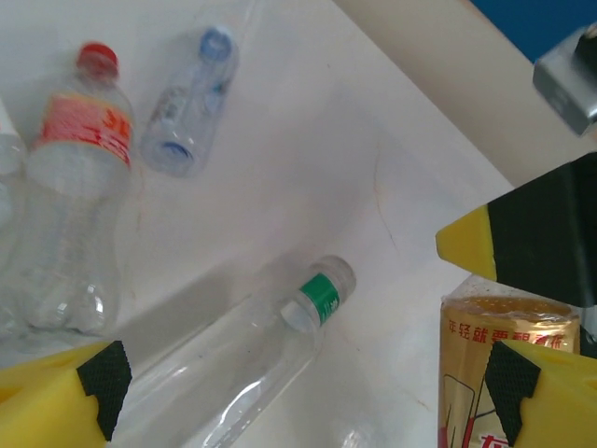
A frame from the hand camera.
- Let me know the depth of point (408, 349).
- About 34.2 cm.
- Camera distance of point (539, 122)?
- About 57.2 cm.
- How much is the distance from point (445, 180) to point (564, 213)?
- About 38.1 cm.
